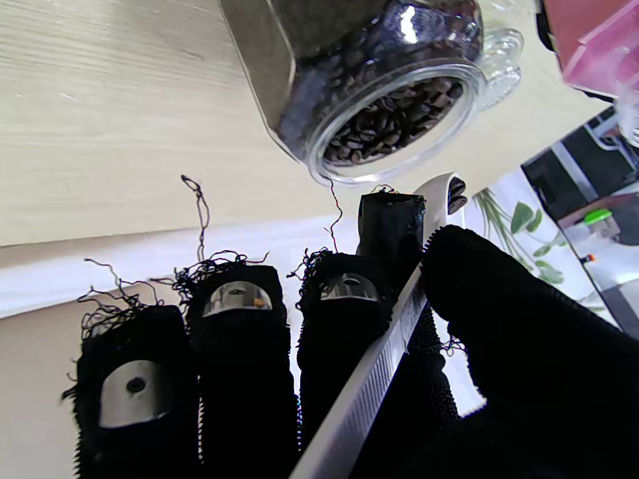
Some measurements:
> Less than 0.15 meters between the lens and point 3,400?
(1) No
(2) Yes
(1)
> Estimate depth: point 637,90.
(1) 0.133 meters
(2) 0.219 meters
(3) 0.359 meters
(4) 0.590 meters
(1)
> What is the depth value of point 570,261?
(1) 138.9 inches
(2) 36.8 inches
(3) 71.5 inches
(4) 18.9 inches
(2)
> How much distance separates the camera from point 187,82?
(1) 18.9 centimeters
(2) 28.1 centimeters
(2)
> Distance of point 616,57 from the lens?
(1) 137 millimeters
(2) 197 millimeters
(1)
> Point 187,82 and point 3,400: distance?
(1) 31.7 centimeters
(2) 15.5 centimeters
(1)
